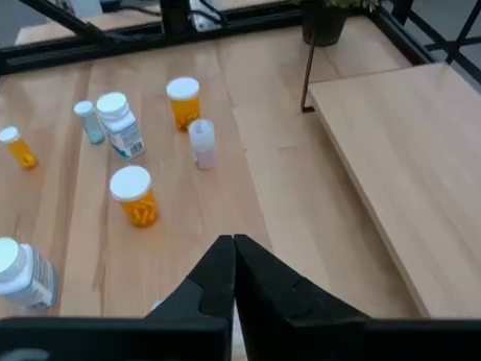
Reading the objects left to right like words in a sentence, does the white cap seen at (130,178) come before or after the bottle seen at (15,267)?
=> after
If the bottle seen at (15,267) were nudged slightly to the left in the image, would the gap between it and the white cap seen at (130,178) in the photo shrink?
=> no
